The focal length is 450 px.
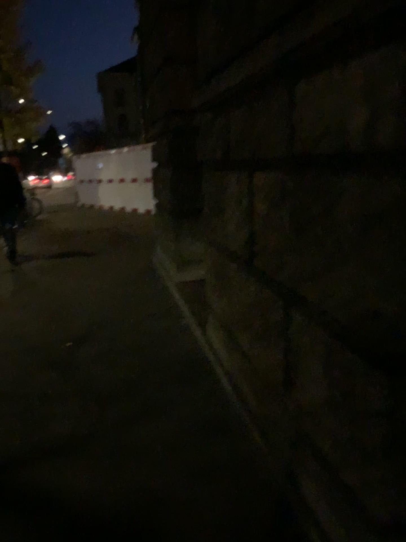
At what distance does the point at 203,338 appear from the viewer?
11.6 ft

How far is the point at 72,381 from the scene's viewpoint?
3.00m

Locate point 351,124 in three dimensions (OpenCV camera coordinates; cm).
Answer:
(42, -39, 127)

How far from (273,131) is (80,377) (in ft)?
6.81

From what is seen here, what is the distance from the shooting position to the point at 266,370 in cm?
219

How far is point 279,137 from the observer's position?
71.5 inches

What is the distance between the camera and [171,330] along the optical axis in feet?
12.6

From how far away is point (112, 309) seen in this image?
14.8ft

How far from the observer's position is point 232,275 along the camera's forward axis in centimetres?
263

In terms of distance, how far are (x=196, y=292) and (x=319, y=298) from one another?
2.82 metres

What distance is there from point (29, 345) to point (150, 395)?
1.46m

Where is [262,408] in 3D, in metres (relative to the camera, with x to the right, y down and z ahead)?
(0.30, 0.72, 2.27)

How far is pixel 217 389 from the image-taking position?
278 cm

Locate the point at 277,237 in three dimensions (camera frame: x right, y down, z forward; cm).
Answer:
(31, -12, 190)

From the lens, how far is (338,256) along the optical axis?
139 centimetres

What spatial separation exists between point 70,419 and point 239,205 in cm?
151
